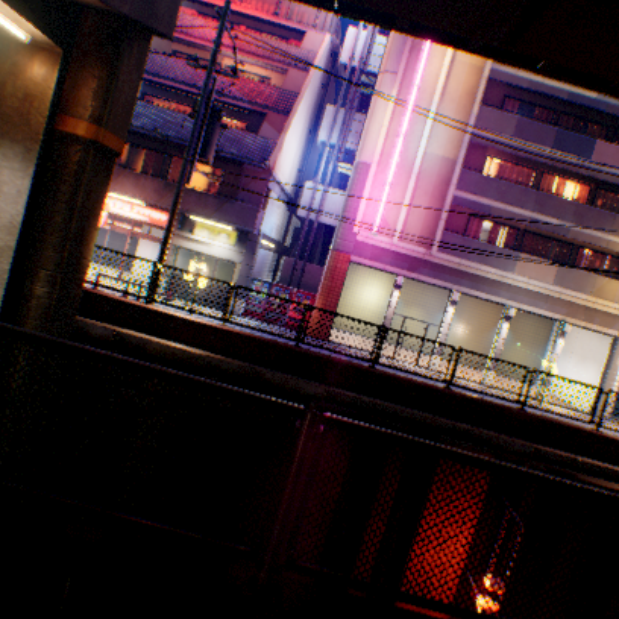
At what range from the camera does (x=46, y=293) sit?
1184cm

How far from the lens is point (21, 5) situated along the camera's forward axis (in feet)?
31.4

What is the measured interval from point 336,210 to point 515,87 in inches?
454

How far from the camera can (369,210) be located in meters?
23.8

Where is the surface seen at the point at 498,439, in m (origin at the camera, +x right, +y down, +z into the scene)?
(5.34, 3.63, 13.20)

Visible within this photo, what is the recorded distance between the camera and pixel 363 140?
78.5 feet

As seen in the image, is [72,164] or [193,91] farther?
[193,91]

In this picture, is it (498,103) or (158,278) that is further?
(498,103)

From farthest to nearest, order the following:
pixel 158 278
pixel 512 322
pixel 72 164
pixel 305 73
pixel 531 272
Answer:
pixel 512 322, pixel 305 73, pixel 531 272, pixel 158 278, pixel 72 164

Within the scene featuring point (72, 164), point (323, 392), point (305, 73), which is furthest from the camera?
point (305, 73)

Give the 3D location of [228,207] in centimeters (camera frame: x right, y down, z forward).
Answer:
(-374, -489, 2348)

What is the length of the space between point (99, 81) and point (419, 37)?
7.43 meters

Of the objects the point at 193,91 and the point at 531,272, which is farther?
the point at 193,91

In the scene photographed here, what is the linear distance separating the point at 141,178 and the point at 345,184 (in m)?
14.9

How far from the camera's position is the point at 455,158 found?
23.2 m

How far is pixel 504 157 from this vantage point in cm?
2417

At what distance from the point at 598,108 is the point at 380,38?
12.9 m

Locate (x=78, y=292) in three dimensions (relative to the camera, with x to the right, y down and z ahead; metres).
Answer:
(-5.74, -0.45, 12.80)

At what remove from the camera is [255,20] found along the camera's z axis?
2962 centimetres

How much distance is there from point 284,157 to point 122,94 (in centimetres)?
1397

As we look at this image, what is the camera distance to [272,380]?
44.8 feet

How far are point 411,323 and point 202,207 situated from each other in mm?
15244

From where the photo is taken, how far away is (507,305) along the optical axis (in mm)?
23612
